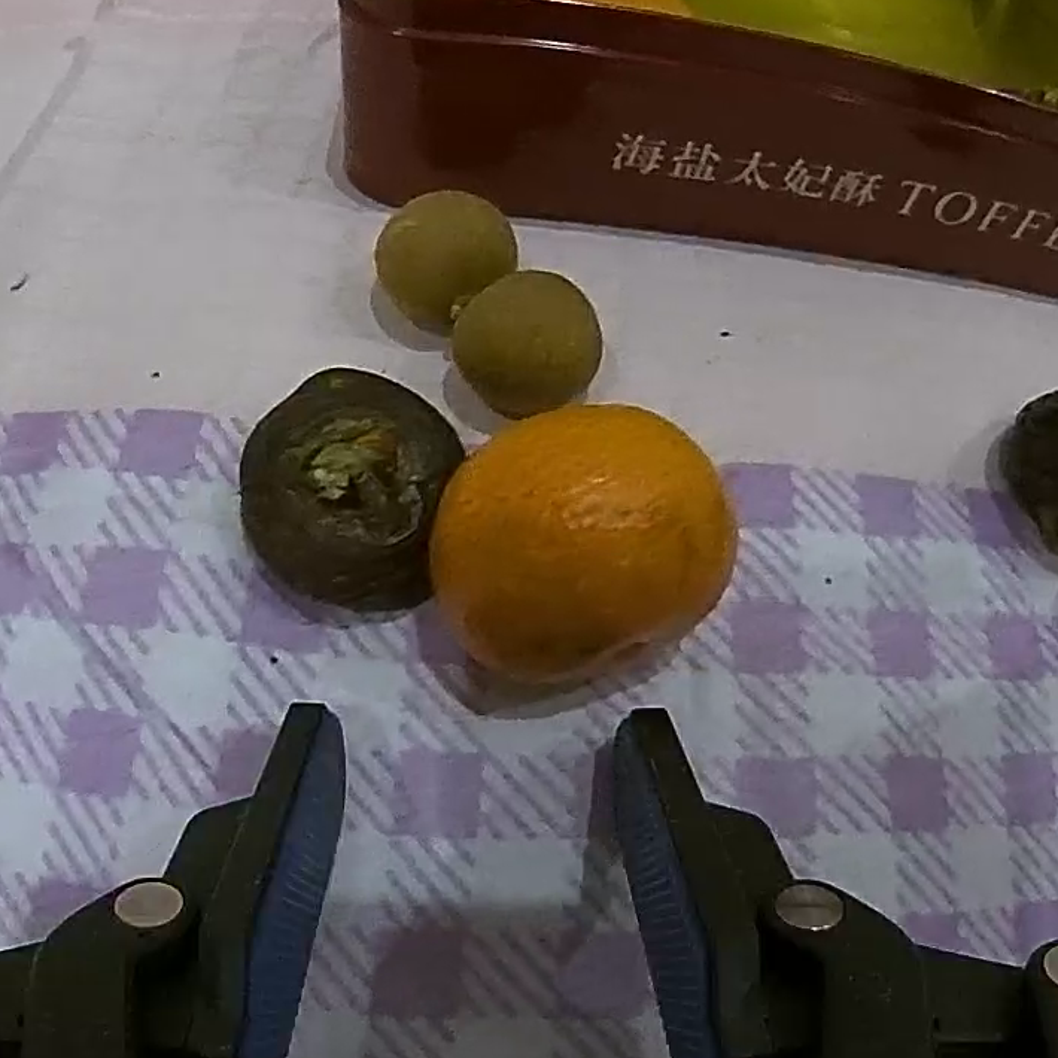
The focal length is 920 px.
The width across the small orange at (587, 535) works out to 39 millimeters.
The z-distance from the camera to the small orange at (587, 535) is 108 millimeters.
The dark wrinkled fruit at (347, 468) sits 129 millimeters from the camera.
